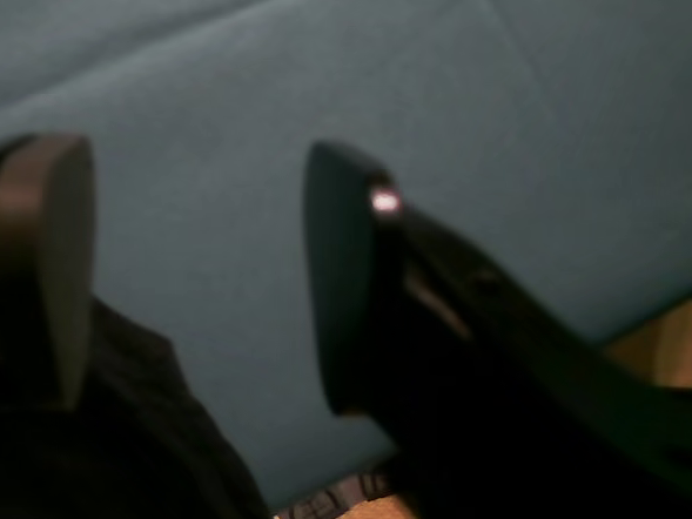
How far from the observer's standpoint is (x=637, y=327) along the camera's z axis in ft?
0.92

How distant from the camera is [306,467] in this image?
23.2cm

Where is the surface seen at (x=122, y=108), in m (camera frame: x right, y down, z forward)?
(-0.084, -0.057, 0.229)

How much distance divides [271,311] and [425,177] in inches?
3.16

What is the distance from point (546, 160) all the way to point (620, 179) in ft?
0.10

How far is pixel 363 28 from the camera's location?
263mm

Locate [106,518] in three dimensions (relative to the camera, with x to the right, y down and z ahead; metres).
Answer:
(-0.077, 0.084, 0.202)

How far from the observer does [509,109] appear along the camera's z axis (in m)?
0.28

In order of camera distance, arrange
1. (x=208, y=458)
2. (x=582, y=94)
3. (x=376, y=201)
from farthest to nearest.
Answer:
1. (x=582, y=94)
2. (x=208, y=458)
3. (x=376, y=201)

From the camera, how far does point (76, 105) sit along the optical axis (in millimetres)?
224

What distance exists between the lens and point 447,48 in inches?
10.73

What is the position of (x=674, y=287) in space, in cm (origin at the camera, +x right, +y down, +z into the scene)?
(12.3, 1.0, 28.6)

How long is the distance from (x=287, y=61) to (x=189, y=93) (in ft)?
0.14

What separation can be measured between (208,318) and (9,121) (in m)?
0.10

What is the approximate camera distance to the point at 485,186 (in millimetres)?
268

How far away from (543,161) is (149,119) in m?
0.16

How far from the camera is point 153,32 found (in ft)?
0.78

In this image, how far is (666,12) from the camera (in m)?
0.31

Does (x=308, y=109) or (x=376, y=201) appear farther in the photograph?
(x=308, y=109)

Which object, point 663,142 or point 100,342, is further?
point 663,142

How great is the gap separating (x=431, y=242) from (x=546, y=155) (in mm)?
205

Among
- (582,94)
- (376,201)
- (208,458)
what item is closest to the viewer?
(376,201)
